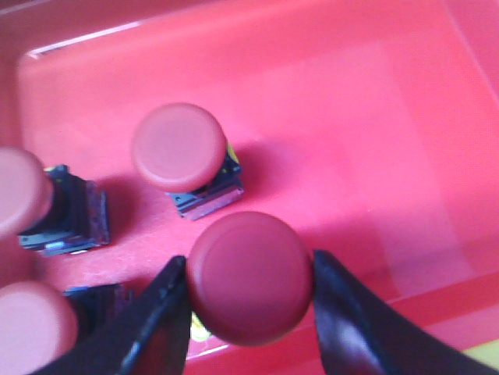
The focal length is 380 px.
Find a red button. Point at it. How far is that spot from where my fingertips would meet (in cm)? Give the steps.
Where the fingertips would meet: pixel (254, 283), depth ≈ 11.7 cm
Red button: pixel (250, 266), depth ≈ 10.7 cm
Forward = object depth - fingertip depth = 10.7 - 11.7 = -1.0 cm
Right of the fingertips ≈ -0.1 cm
Down from the fingertips ≈ -0.7 cm
Distance = √(forward² + right² + down²) = √((-1.0)² + (-0.1)² + (-0.7)²) = 1.2 cm
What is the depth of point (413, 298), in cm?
19.8
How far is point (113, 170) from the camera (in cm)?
23.6
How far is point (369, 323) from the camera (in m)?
0.076
